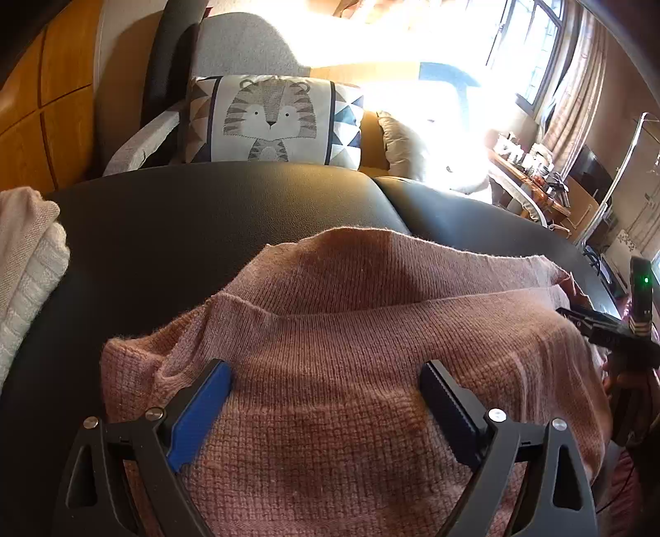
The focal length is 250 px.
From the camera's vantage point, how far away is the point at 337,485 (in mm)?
82

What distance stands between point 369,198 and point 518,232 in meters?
0.333

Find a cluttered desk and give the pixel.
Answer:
[540,177]

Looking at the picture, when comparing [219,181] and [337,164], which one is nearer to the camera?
[219,181]

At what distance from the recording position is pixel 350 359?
0.120 meters

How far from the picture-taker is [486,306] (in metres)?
0.153

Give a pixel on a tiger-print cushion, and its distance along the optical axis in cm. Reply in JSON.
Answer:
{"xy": [272, 119], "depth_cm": 57.5}

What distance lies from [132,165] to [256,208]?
0.333 meters

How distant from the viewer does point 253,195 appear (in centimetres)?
24.9

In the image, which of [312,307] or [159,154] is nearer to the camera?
[312,307]

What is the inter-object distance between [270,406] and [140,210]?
0.236 metres

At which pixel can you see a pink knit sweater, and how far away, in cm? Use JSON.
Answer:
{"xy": [351, 330], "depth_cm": 13.4}

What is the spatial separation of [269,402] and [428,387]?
7.2 centimetres

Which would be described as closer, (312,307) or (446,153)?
(312,307)

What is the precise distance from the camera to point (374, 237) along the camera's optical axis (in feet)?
0.517

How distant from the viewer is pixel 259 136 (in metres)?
0.589

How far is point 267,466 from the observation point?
0.276 feet

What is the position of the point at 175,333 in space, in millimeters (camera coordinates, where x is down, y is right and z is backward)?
(26, -83, -124)

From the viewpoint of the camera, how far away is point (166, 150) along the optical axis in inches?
23.79

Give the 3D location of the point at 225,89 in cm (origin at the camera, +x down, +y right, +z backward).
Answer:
(-54.6, -27.2, -50.7)
